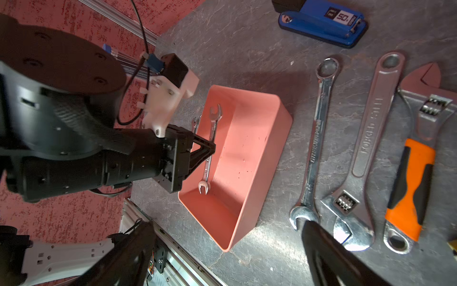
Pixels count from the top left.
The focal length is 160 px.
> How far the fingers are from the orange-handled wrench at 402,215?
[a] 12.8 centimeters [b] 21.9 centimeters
b
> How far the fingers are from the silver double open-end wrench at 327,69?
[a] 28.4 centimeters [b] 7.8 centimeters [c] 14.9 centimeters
a
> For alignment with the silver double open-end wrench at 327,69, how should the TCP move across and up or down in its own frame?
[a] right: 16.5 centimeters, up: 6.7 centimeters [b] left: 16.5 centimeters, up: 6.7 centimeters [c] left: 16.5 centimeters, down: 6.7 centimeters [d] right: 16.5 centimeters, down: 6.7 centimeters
a
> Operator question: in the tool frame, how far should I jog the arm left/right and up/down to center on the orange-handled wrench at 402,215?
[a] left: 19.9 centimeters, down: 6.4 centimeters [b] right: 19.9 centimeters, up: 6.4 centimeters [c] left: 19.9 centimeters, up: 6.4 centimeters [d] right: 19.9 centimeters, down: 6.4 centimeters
d
